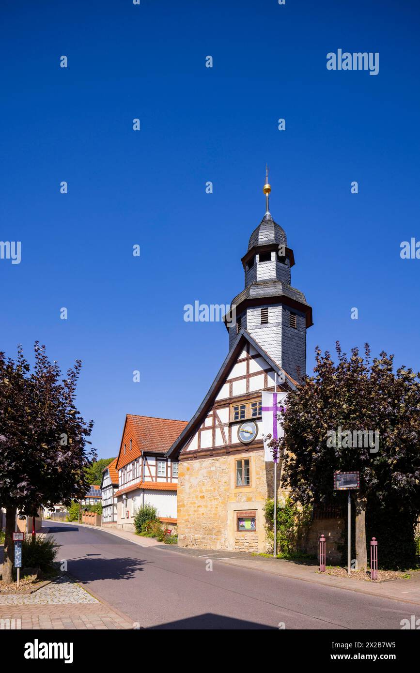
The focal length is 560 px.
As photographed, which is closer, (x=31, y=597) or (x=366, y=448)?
(x=31, y=597)

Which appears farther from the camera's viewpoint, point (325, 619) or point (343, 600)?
point (343, 600)

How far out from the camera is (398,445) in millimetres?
15672

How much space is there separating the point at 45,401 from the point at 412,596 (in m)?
9.71

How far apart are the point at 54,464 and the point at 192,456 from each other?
15.8 meters

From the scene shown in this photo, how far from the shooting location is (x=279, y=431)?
22.3 meters

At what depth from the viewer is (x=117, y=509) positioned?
5072 centimetres

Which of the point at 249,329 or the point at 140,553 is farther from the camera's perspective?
the point at 249,329

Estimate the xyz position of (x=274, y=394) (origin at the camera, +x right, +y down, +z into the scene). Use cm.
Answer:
(262, 234, 2272)

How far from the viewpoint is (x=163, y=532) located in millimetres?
31891

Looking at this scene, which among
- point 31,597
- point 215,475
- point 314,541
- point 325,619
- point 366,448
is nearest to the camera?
point 325,619

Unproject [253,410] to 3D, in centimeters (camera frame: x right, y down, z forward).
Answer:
(197, 336, 2541)

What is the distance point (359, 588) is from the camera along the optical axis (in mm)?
14000

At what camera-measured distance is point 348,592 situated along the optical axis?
1363 centimetres

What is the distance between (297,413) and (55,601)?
9153 millimetres

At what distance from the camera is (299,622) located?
944 centimetres

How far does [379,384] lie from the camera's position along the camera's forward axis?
54.6 feet

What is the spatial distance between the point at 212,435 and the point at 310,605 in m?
16.2

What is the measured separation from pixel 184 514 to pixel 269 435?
1051cm

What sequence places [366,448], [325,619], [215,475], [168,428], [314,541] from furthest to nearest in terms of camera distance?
[168,428]
[215,475]
[314,541]
[366,448]
[325,619]

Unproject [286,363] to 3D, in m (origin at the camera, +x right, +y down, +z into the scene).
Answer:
(3.76, 1.32, 27.64)
